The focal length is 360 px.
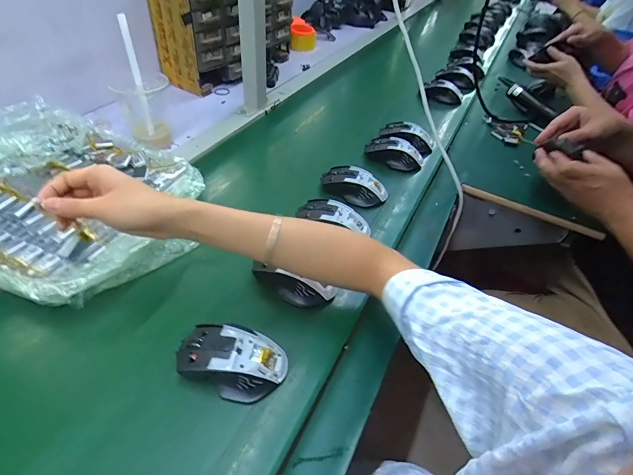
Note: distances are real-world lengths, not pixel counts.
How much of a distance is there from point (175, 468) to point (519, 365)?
655mm

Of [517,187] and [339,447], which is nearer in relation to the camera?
[339,447]

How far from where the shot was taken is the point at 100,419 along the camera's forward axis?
615 mm

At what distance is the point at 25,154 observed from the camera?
544mm

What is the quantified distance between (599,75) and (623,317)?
0.748 m

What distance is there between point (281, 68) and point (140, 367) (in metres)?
0.833

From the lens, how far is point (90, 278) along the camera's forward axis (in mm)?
413

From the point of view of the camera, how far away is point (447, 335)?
29.3cm

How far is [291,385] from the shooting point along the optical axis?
39.3 centimetres

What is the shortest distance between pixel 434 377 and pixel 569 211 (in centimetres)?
50.5

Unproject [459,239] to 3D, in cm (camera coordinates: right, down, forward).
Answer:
(31.5, 0.5, 79.0)

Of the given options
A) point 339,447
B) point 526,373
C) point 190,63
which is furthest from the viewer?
point 190,63

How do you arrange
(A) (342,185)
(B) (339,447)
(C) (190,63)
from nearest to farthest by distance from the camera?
(B) (339,447) → (A) (342,185) → (C) (190,63)

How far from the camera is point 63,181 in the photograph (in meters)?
0.349

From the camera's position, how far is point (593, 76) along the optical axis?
3.412ft

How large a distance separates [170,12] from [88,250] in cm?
58.8

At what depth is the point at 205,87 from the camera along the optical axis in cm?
88.3

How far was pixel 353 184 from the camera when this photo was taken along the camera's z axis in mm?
608

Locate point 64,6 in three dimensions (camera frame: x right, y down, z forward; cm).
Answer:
(-48.5, -44.4, 69.2)

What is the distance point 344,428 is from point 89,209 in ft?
1.057

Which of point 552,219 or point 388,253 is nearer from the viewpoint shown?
point 388,253

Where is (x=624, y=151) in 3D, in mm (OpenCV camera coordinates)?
(592, -165, 691)

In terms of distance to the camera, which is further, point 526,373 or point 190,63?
point 190,63
